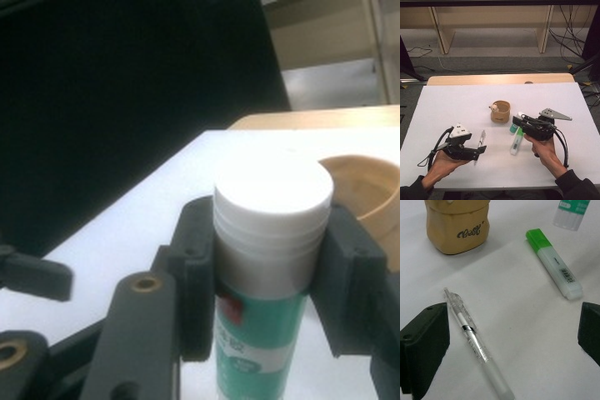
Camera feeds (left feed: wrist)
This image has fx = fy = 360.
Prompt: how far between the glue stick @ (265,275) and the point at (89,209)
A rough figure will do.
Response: ~107 cm

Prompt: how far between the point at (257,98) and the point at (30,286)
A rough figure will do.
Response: ~127 cm

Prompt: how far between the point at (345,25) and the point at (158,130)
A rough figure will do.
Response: ~96 cm

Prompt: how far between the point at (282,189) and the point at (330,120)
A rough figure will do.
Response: ~48 cm

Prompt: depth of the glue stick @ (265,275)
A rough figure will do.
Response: ~8 cm

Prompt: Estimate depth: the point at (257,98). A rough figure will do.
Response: ~138 cm

